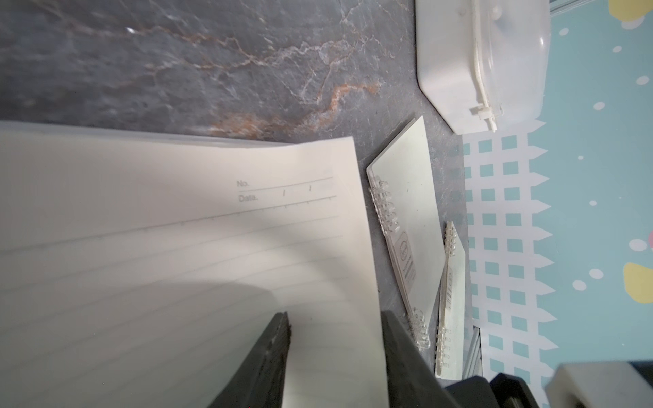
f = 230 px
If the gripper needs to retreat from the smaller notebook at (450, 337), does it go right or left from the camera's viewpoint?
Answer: Left
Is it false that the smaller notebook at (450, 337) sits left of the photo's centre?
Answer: Yes
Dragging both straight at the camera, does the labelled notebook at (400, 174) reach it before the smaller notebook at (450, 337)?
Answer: Yes
